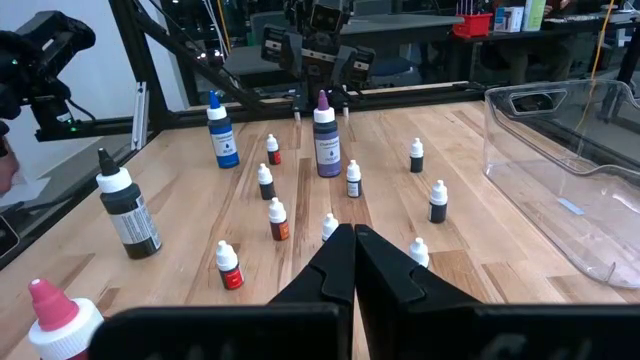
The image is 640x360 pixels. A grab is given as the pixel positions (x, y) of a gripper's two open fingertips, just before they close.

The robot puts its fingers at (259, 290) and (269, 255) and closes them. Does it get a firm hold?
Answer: No

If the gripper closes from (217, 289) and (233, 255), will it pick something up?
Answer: Yes

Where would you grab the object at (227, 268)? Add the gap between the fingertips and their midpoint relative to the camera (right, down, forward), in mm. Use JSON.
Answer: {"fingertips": [[222, 293], [238, 252]], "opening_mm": 50, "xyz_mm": [-85, 82, 294]}

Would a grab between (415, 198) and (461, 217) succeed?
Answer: Yes

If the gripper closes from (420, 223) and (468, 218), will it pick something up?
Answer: No

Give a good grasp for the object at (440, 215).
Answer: [[418, 205], [455, 210]]

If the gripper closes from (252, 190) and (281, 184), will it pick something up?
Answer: Yes

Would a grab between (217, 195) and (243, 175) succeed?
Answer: No

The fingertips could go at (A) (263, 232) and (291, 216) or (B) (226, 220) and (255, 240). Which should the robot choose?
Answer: A

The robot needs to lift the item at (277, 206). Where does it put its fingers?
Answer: [[264, 216], [296, 236]]

